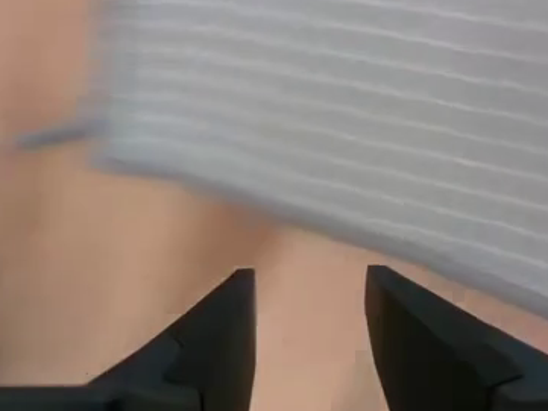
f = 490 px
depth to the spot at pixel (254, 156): 16.5 centimetres
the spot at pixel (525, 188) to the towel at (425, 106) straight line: 3.7 centimetres
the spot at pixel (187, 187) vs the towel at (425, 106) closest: the towel at (425, 106)
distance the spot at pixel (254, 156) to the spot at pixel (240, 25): 4.2 centimetres
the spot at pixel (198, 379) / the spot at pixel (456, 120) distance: 11.4 centimetres
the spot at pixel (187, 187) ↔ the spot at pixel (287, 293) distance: 5.2 centimetres
